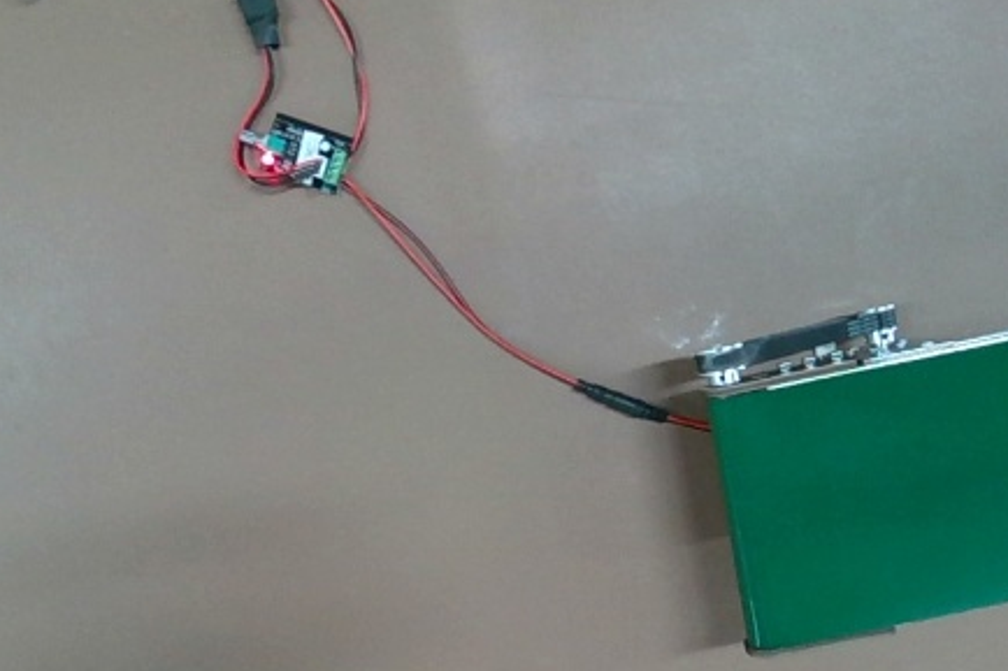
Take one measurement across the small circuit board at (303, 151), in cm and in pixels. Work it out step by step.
Physical size ≈ 5.1 cm
Edge pixels: (263, 137), (344, 167)
Size in the image = √((344 − 263)² + (167 − 137)²) = 86 px
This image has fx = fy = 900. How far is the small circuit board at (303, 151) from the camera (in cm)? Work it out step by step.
Distance = focal length × physical size ÷ size in the image = 900 × 5.1 ÷ 86 = 53.4 cm
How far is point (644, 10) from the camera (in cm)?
52.8
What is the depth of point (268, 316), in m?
0.562
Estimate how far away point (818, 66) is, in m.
0.529
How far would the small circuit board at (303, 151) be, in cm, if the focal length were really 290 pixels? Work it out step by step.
Distance = focal length × physical size ÷ size in the image = 290 × 5.1 ÷ 86 = 17.2 cm
